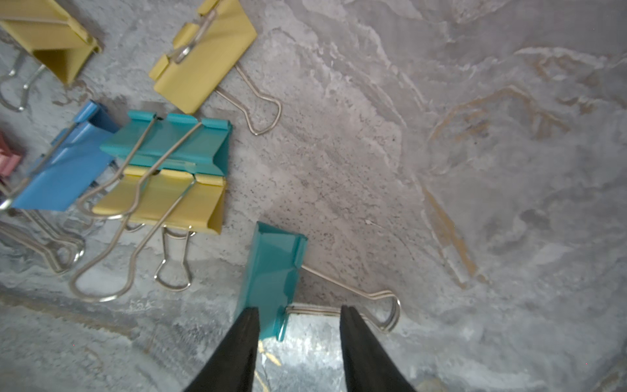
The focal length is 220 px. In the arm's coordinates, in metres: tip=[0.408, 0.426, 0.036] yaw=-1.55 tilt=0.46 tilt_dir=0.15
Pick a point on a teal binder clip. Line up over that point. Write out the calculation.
Teal binder clip: pixel (275, 271)
Spot straight below the gripper: (304, 295)
Error right in the picture ≈ -0.013 m
Error up in the picture ≈ 0.017 m
Picture right, in the arm's axes = (cos(yaw), sin(yaw)) = (cos(-1.55), sin(-1.55)) = (0.021, -1.000)
Picture up, in the arm's axes = (-sin(yaw), cos(yaw)) = (1.000, 0.021)
Move = error right × picture right + error up × picture up = -0.013 × (0.021, -1.000) + 0.017 × (1.000, 0.021) = (0.017, 0.013) m
Goal = tip + move = (0.408, 0.426) + (0.017, 0.013) = (0.425, 0.439) m
Length of the move = √(0.017² + 0.013²) = 0.021 m
Lined up before the move (within 0.02 m)? 0.021 ≥ 0.02, so no
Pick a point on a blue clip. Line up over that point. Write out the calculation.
Blue clip: pixel (68, 170)
Spot straight below the gripper: (304, 295)
Error right in the picture ≈ -0.115 m
Error up in the picture ≈ 0.059 m
Picture right, in the arm's axes = (cos(yaw), sin(yaw)) = (cos(-1.55), sin(-1.55)) = (0.021, -1.000)
Picture up, in the arm's axes = (-sin(yaw), cos(yaw)) = (1.000, 0.021)
Move = error right × picture right + error up × picture up = -0.115 × (0.021, -1.000) + 0.059 × (1.000, 0.021) = (0.057, 0.116) m
Goal = tip + move = (0.408, 0.426) + (0.057, 0.116) = (0.465, 0.542) m
Length of the move = √(0.057² + 0.116²) = 0.129 m
Lined up before the move (within 0.02 m)? 0.129 ≥ 0.02, so no
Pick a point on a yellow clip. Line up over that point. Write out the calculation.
Yellow clip: pixel (162, 200)
Spot straight below the gripper: (304, 295)
Error right in the picture ≈ -0.064 m
Error up in the picture ≈ 0.047 m
Picture right, in the arm's axes = (cos(yaw), sin(yaw)) = (cos(-1.55), sin(-1.55)) = (0.021, -1.000)
Picture up, in the arm's axes = (-sin(yaw), cos(yaw)) = (1.000, 0.021)
Move = error right × picture right + error up × picture up = -0.064 × (0.021, -1.000) + 0.047 × (1.000, 0.021) = (0.046, 0.065) m
Goal = tip + move = (0.408, 0.426) + (0.046, 0.065) = (0.454, 0.491) m
Length of the move = √(0.046² + 0.065²) = 0.080 m
Lined up before the move (within 0.02 m)? 0.080 ≥ 0.02, so no
